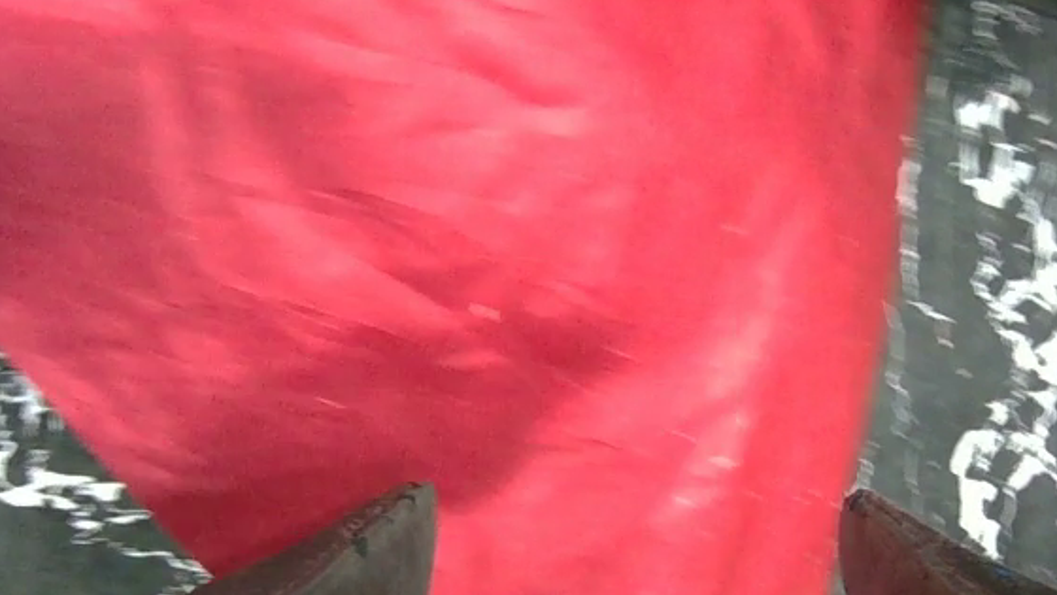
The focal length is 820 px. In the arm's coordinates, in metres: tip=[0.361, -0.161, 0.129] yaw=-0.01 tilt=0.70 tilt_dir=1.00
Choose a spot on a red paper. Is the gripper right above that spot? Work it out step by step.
Red paper: at (452, 129)
Spot straight below the gripper: (487, 366)
Error right in the picture ≈ -0.016 m
Error up in the picture ≈ 0.067 m
Picture right, in the arm's axes = (cos(yaw), sin(yaw)) = (cos(-0.01), sin(-0.01)) = (1.000, -0.010)
Picture up, in the arm's axes = (-sin(yaw), cos(yaw)) = (0.010, 1.000)
Move = error right · picture right + error up · picture up = -0.016 · (1.000, -0.010) + 0.067 · (0.010, 1.000) = (-0.015, 0.067) m
Goal = tip + move = (0.361, -0.161) + (-0.015, 0.067) = (0.346, -0.094) m
Length of the move = √((-0.015)² + 0.067²) = 0.069 m
Lined up (within 0.02 m)? 0.069 ≥ 0.02, so no
